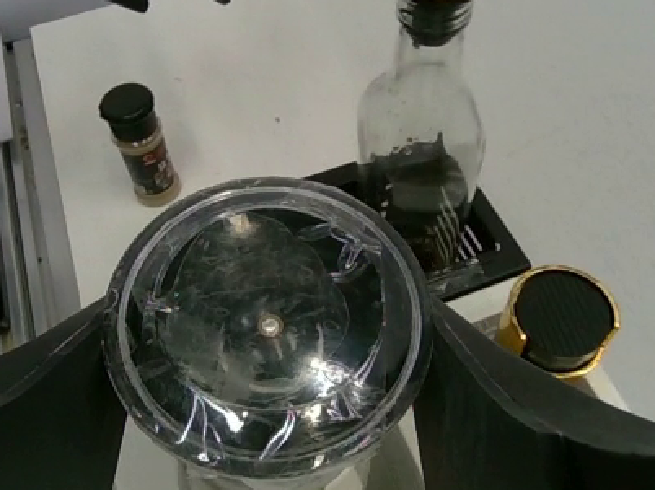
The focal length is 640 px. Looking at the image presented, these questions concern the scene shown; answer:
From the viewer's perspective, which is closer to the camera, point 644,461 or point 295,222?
point 644,461

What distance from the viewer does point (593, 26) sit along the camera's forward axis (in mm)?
658

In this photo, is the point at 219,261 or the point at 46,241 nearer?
the point at 219,261

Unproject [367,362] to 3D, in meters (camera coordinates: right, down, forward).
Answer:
(0.007, 0.021, 0.116)

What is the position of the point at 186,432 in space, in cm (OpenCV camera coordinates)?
(-2.4, 3.2, 10.7)

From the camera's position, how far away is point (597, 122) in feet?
1.910

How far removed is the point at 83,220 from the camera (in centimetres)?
53.9

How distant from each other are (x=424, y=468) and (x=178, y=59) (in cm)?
60.2

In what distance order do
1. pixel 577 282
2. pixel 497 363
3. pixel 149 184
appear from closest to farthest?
pixel 497 363 → pixel 577 282 → pixel 149 184

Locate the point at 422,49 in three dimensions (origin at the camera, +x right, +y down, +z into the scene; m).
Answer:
(0.038, -0.079, 0.258)

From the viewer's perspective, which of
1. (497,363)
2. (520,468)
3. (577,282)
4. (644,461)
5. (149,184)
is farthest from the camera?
(149,184)

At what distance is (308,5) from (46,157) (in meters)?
0.321

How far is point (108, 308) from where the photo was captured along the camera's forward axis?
4.72 inches

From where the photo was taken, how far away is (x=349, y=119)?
59.4 cm

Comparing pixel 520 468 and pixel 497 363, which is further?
pixel 497 363

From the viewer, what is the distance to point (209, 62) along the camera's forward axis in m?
0.649

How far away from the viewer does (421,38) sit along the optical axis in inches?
9.97

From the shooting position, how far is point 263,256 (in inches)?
4.81

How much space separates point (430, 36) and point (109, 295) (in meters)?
0.181

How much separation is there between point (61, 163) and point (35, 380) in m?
0.536

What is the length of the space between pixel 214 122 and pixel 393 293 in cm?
50.7

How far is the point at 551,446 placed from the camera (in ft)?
0.218

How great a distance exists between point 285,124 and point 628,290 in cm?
32.1
